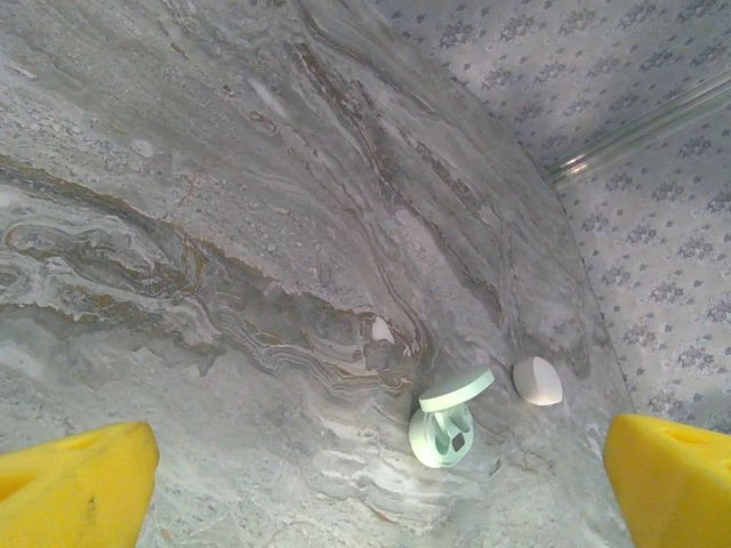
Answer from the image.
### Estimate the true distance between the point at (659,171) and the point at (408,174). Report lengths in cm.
Best guess: 63.9 cm.

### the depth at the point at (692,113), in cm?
78.9 cm from the camera.

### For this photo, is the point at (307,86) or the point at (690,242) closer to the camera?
Looks like the point at (307,86).

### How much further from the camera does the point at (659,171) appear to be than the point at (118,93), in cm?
Something like 59.3 cm.

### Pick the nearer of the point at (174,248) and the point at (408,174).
The point at (174,248) is closer to the camera.

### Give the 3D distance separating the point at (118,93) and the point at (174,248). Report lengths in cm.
Straight line: 8.6 cm.

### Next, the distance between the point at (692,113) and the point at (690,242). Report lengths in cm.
Looks like 23.6 cm.

